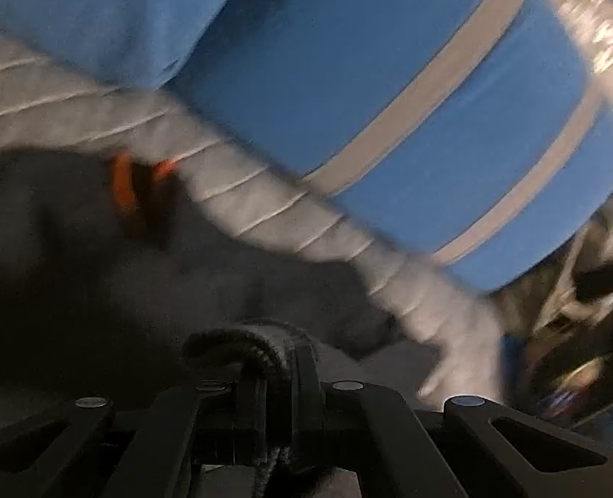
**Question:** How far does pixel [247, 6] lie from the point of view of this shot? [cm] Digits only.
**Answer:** 38.9

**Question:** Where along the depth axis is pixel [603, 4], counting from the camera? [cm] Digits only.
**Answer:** 55.1

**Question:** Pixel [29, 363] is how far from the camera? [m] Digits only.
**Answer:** 0.246

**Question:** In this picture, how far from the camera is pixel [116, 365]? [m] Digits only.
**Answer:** 0.275

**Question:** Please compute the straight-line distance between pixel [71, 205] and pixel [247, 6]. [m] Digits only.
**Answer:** 0.203

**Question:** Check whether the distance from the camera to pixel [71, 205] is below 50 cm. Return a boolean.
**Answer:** true

